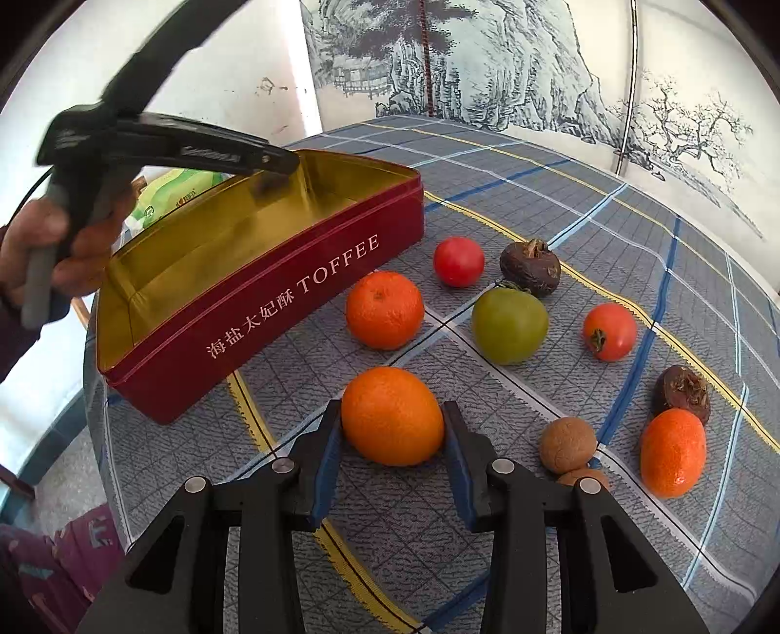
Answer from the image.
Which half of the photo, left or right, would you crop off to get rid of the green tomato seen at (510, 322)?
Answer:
Right
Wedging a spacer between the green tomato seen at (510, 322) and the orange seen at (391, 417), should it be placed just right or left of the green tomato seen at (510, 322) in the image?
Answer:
Left
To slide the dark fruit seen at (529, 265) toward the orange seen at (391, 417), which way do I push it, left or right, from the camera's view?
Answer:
Left
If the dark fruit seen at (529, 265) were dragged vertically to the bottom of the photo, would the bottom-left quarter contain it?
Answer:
No
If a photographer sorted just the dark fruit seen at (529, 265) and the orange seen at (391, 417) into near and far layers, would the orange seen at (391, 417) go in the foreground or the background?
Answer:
The foreground
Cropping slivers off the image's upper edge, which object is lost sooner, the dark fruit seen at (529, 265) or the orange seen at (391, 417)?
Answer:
The dark fruit
